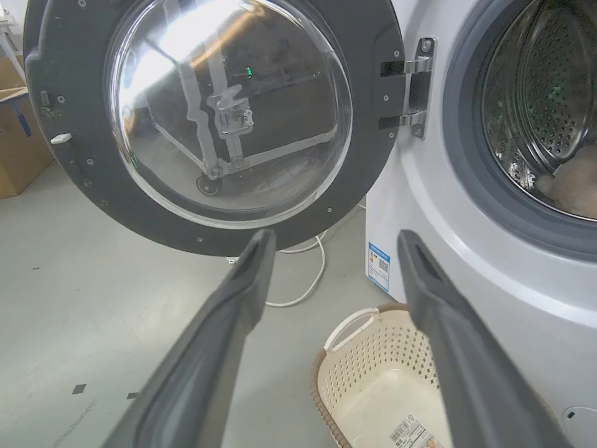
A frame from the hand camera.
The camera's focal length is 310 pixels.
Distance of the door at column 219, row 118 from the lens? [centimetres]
Around 33.9 centimetres.
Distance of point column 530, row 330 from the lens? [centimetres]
Around 39.8 centimetres.
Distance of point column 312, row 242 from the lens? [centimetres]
Around 94.6 centimetres.
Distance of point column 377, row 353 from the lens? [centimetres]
Around 55.2 centimetres.
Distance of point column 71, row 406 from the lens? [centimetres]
Around 60.6 centimetres.
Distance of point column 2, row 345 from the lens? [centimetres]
Around 75.0 centimetres.
